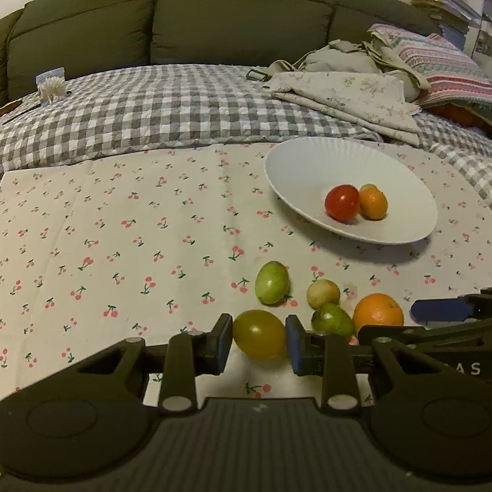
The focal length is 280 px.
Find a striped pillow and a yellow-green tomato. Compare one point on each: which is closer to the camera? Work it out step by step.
Striped pillow: pixel (455, 77), depth ~ 48.0 cm
Yellow-green tomato: pixel (259, 333), depth ~ 14.4 cm
Depths: 14.4 < 48.0
Closer to the camera: yellow-green tomato
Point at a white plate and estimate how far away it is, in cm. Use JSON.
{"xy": [305, 168], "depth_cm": 34.5}
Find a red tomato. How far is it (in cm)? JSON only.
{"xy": [341, 204], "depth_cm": 26.7}
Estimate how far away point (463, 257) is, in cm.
28.5
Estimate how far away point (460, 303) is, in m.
0.17
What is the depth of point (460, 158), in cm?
40.2
